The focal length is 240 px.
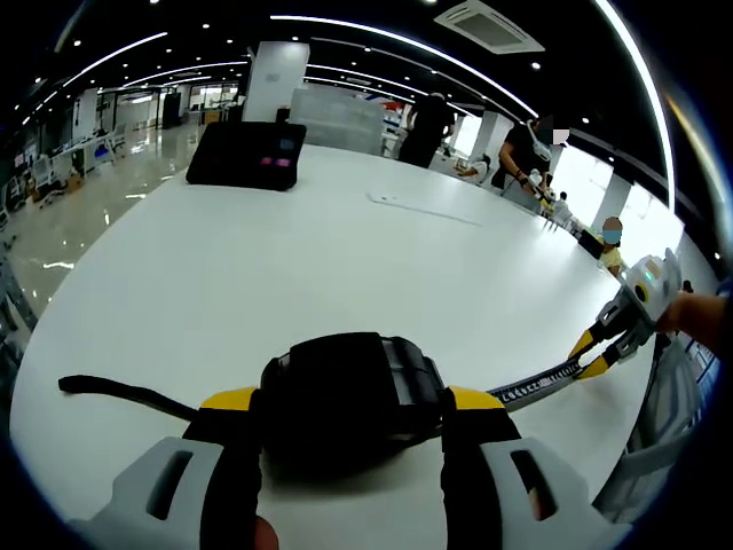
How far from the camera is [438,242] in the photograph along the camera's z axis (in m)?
0.413

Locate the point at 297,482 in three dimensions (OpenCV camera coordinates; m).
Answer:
(-0.038, 0.124, 0.104)

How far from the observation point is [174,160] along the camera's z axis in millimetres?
3011

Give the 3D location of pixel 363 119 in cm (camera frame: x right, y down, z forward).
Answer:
(1.3, -78.7, 102.0)

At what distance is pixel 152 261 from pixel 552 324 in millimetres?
583

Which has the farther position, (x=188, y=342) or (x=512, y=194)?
(x=512, y=194)

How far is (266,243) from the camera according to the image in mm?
291

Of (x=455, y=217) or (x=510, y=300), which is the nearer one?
(x=510, y=300)

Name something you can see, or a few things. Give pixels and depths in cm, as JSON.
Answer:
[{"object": "case", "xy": [352, 397], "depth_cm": 7.4}]

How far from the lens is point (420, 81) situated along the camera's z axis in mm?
4645

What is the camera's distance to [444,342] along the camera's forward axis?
0.752ft

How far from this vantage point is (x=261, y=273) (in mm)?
248

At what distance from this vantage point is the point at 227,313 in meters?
0.196

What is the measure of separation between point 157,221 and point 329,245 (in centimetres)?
28.8

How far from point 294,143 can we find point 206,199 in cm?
20.1

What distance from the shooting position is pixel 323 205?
423mm

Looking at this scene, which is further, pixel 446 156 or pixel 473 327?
pixel 446 156

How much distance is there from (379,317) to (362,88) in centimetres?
717.7
